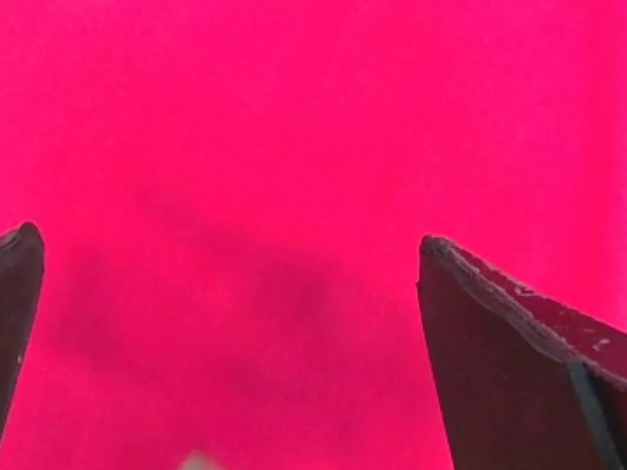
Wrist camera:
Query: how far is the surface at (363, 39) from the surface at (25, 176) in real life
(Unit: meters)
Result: 0.114 m
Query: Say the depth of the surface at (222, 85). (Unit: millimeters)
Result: 209 mm
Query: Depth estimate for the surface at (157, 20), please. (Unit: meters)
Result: 0.198 m
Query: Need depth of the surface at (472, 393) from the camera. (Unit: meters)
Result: 0.118 m
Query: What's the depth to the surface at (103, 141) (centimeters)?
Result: 20.0 cm
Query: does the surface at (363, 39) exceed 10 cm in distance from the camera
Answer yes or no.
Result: Yes
